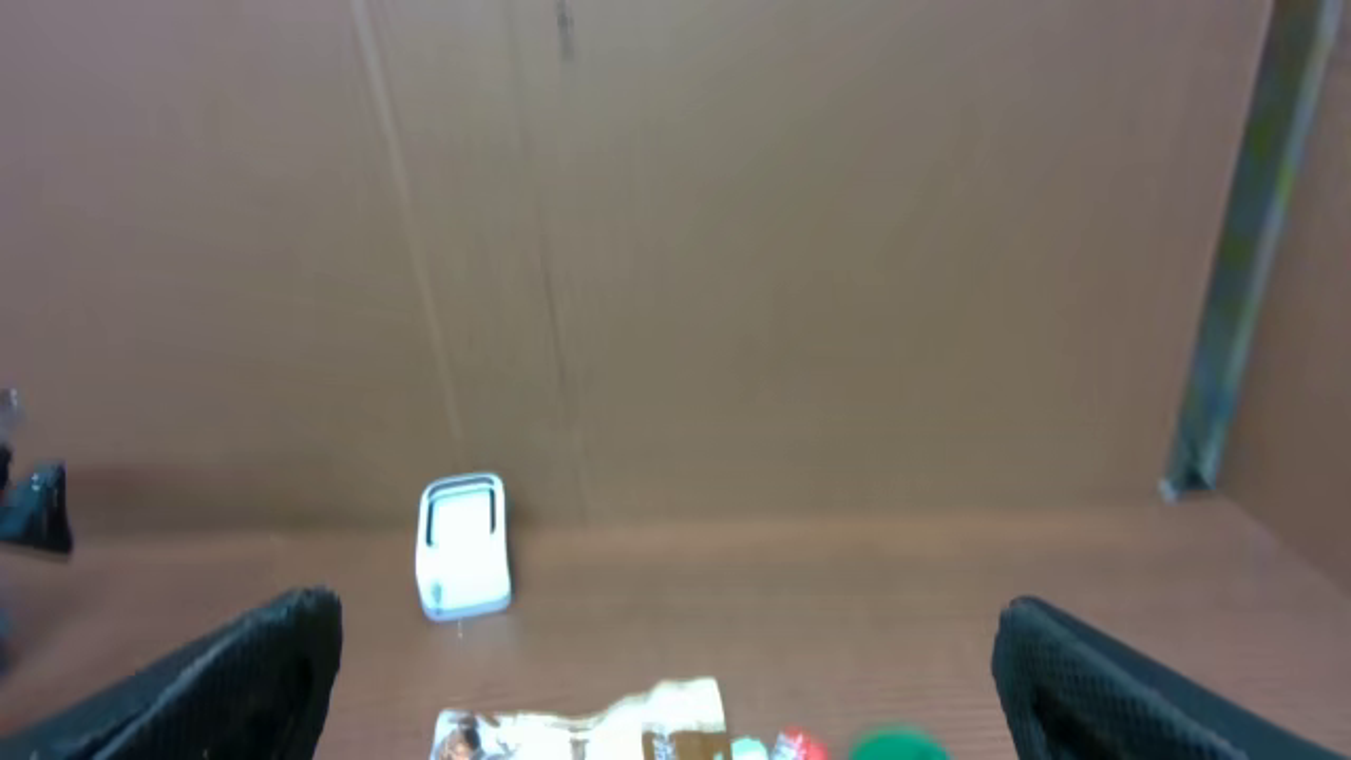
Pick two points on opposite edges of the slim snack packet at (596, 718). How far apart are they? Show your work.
Physical size ≈ 22.1 cm
Opposite edges: (440, 718), (722, 718)
Size in pixels = 722 - 440 = 282 px
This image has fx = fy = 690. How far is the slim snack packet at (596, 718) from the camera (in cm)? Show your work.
Depth = focal length × physical size / size in pixels = 690 × 22.1 / 282 = 54.1 cm
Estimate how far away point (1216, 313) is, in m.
0.717
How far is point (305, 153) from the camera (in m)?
0.699
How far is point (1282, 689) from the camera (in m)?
0.528
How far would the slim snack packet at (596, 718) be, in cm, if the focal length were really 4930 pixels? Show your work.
Depth = focal length × physical size / size in pixels = 4930 × 22.1 / 282 = 386.4 cm
